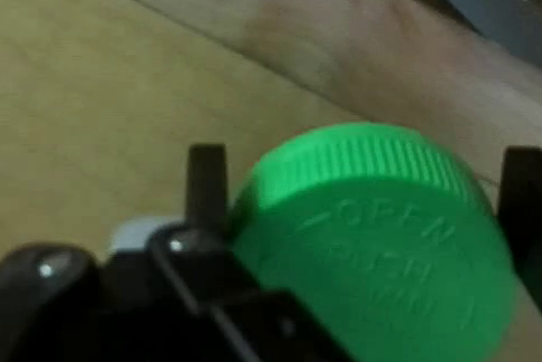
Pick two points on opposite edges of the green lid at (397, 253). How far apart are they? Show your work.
Real span ~ 5.8 cm
Opposite edges: (270, 151), (502, 337)
Apparent span = sqrt((502 - 270)**2 + (337 - 151)**2) = 297 px
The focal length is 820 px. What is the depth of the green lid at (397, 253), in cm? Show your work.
Distance from the camera = focal length * real span / apparent span = 820 * 5.8 / 297 = 16.0 cm
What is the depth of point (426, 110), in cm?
19.2
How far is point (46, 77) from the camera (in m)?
0.187
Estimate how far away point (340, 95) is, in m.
0.189
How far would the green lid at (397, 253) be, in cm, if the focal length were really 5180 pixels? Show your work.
Distance from the camera = focal length * real span / apparent span = 5180 * 5.8 / 297 = 101.2 cm
